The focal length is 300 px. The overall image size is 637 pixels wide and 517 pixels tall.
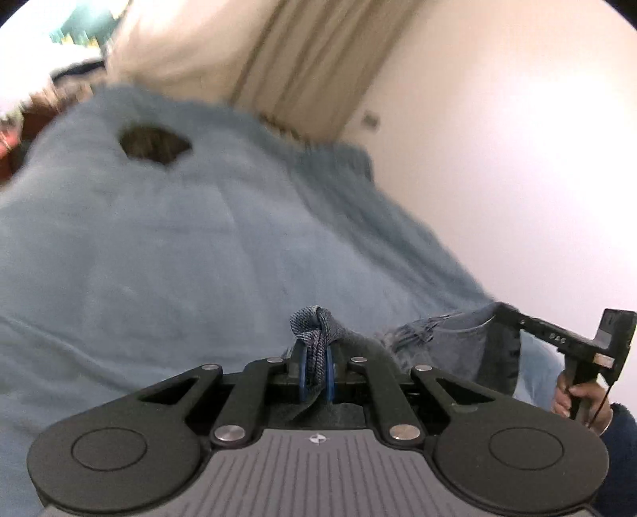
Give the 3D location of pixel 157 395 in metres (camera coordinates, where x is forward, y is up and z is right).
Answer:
(0.072, -0.036, -0.047)

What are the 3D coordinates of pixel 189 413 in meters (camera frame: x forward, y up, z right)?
(0.064, -0.036, -0.032)

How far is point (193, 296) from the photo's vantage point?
42.6 cm

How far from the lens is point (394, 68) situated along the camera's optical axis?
1418 millimetres

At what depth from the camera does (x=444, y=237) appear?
3.798 ft

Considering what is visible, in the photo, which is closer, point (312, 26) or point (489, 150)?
point (489, 150)

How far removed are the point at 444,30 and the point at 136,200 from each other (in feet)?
5.499

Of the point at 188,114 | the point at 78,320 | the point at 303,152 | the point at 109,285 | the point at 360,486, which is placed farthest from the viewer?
the point at 303,152

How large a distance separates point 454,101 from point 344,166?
0.656m

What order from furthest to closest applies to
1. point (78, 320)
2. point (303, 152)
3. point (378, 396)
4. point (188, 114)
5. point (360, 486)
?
point (303, 152) → point (188, 114) → point (78, 320) → point (378, 396) → point (360, 486)

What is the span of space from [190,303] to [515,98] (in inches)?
52.71

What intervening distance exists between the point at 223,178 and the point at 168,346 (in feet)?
1.953

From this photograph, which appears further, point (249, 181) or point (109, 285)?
point (249, 181)

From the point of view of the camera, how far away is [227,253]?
0.548 m

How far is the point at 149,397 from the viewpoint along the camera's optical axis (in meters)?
0.070

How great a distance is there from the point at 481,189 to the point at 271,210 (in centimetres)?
84.6

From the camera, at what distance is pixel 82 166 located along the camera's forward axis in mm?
527

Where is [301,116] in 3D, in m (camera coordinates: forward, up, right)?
(1.607, 0.924, -0.100)

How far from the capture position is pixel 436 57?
117.8 centimetres

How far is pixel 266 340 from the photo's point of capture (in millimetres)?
413

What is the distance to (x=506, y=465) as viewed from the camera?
42 millimetres

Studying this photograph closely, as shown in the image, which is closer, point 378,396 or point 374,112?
point 378,396

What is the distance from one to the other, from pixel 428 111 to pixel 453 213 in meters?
0.567
